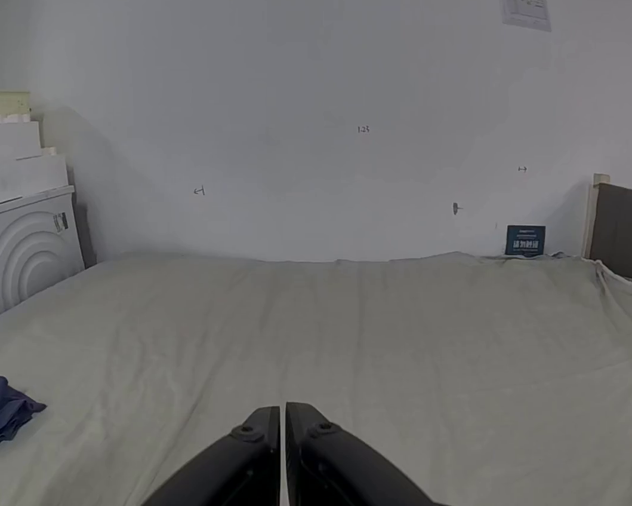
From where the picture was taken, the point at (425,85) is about 108.6 centimetres away.
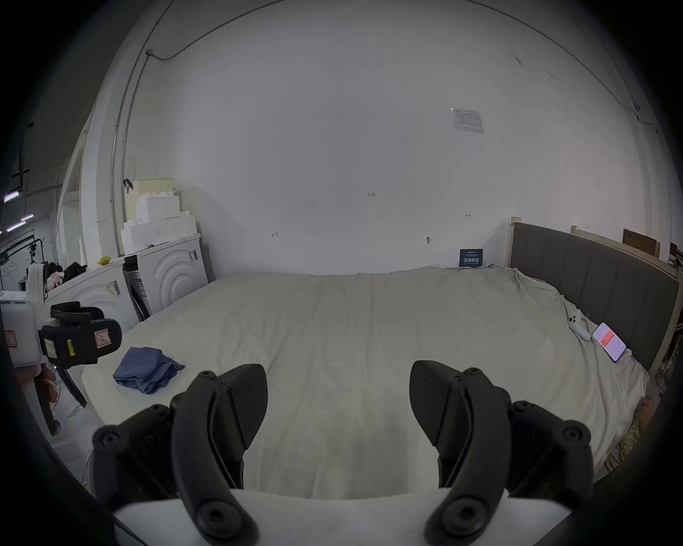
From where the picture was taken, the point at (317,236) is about 125.2 centimetres away.
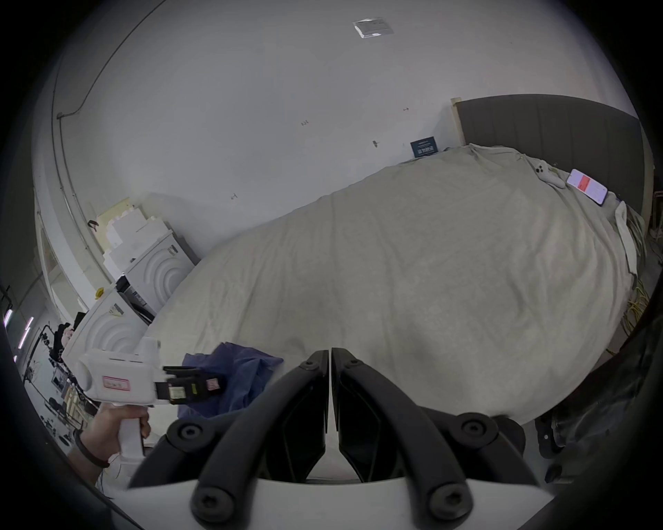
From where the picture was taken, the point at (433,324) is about 25.9 centimetres away.
